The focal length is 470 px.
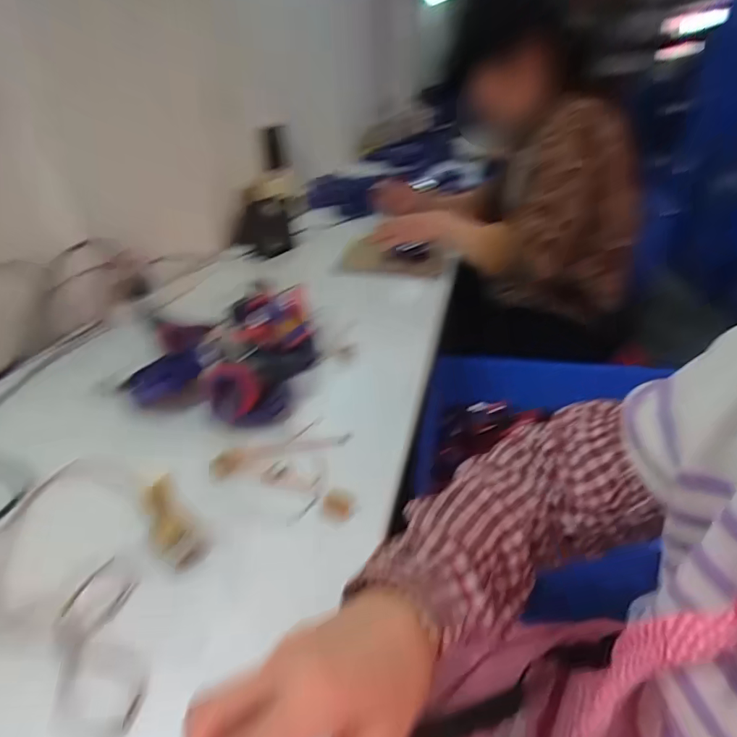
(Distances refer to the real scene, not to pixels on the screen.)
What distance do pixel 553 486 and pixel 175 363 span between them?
1.602ft

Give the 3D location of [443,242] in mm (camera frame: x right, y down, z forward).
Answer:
(151, -253, 945)

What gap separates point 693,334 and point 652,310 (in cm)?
19.8

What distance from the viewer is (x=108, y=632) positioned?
1.184 ft

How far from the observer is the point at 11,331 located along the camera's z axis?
2.266ft

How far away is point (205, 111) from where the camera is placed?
0.88m

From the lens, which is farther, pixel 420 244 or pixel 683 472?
pixel 420 244

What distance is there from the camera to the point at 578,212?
2.611 ft

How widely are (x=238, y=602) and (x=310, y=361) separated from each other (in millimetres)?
337

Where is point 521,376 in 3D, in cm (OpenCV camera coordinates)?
(30.0, 1.6, 91.9)

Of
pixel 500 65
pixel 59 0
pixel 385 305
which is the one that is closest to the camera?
pixel 59 0

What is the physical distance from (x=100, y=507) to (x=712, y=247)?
6.696 feet

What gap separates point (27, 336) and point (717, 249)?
2065mm

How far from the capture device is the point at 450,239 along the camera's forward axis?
94.3 centimetres

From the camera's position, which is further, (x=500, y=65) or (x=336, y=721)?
(x=500, y=65)

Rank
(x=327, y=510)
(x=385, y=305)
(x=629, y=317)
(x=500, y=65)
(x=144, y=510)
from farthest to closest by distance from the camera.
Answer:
(x=629, y=317) → (x=500, y=65) → (x=385, y=305) → (x=327, y=510) → (x=144, y=510)

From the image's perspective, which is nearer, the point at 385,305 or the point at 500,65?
the point at 385,305

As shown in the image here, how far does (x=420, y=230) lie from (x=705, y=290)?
126.3cm

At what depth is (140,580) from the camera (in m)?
0.38

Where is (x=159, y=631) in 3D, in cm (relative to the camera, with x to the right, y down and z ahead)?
(-16.6, 20.9, 37.2)

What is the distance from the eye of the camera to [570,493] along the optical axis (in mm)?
342

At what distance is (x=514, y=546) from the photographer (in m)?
0.31

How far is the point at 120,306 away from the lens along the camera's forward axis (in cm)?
76.5
